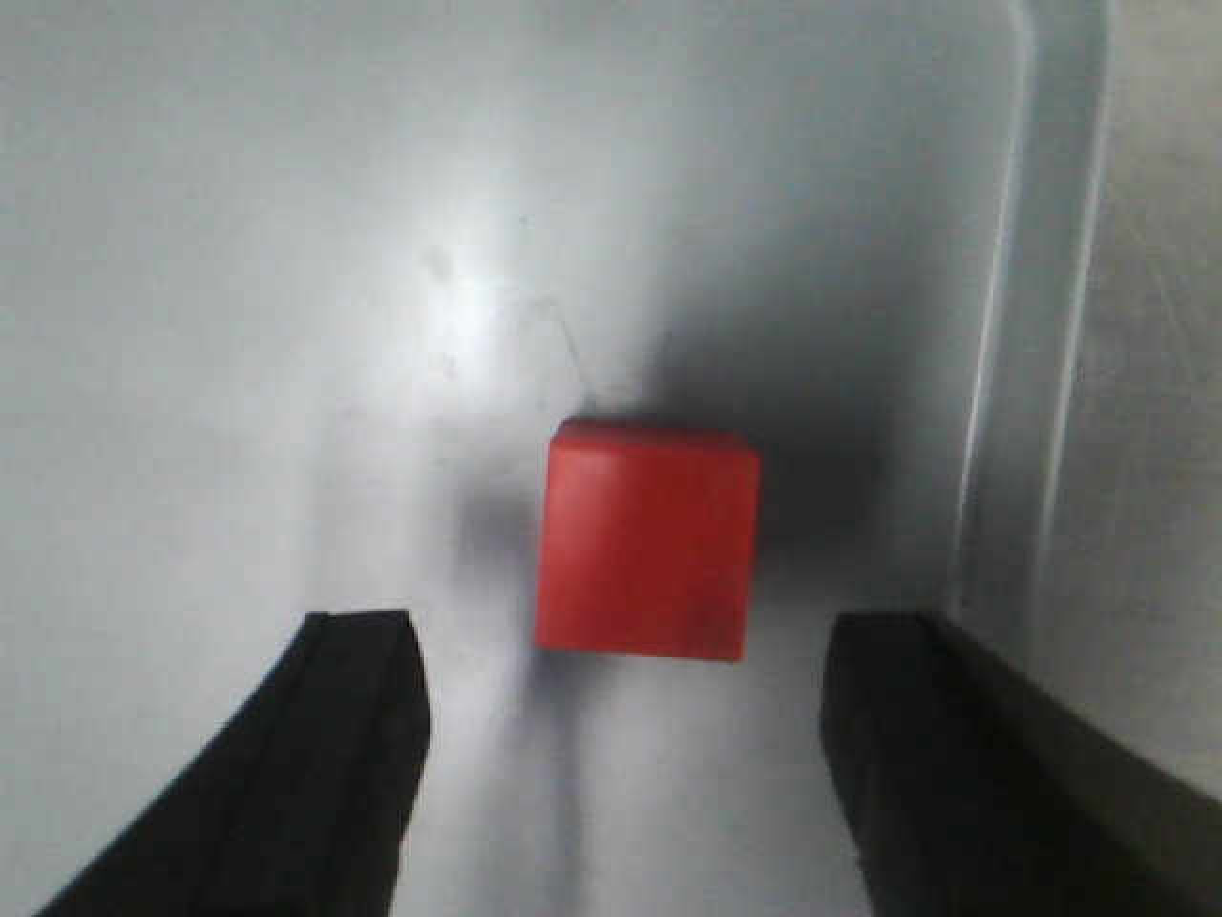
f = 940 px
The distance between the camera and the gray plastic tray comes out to nineteen centimetres.
